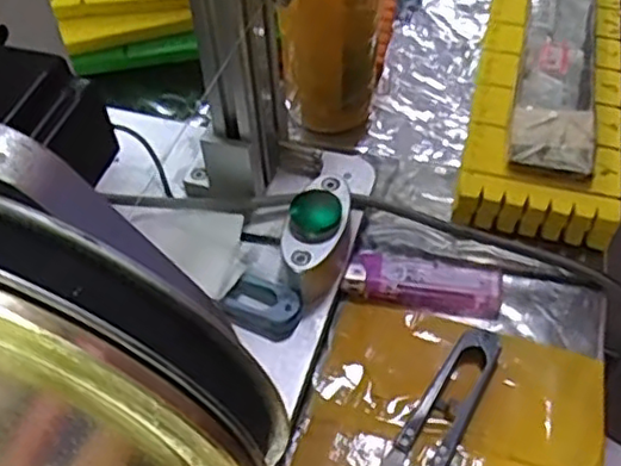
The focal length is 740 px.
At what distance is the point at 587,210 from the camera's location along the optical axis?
1.206ft

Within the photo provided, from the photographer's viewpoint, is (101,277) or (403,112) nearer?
(101,277)

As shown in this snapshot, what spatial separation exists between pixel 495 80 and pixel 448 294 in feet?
0.482

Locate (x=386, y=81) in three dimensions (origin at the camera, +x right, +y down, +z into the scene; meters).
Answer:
(0.048, -0.096, 0.471)

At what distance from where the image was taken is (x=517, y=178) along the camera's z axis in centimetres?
37.9

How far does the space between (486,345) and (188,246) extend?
0.144 m

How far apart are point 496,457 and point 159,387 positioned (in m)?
0.218

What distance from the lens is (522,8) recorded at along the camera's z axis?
47.0 centimetres

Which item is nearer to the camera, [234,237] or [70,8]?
[234,237]

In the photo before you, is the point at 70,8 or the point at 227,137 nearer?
the point at 227,137

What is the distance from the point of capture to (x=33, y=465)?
123 millimetres

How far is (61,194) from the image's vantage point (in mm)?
139

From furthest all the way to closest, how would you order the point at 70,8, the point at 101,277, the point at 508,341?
the point at 70,8
the point at 508,341
the point at 101,277

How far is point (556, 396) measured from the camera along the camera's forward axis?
1.075 ft

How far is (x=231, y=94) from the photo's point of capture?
0.328 metres

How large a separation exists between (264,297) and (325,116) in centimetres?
13.6

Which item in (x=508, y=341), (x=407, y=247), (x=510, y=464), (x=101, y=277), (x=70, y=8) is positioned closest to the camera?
(x=101, y=277)

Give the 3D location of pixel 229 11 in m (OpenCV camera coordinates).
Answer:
(-0.032, -0.088, 0.296)

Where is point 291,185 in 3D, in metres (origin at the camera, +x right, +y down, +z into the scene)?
(-0.010, -0.025, 0.384)

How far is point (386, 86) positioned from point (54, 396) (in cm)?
37.2

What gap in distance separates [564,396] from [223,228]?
174mm

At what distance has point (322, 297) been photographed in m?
0.341

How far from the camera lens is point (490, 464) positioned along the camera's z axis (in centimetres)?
30.7
